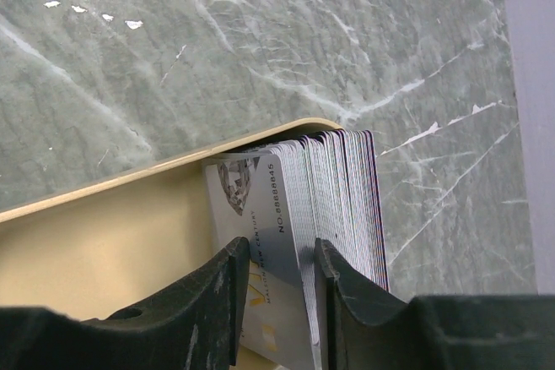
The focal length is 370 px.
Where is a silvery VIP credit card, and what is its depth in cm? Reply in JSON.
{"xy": [245, 175], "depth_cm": 15.3}
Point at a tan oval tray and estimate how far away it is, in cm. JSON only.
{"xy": [83, 251], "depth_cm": 15.1}
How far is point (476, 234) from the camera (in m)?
0.356
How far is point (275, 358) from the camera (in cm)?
17.0
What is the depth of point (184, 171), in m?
0.174
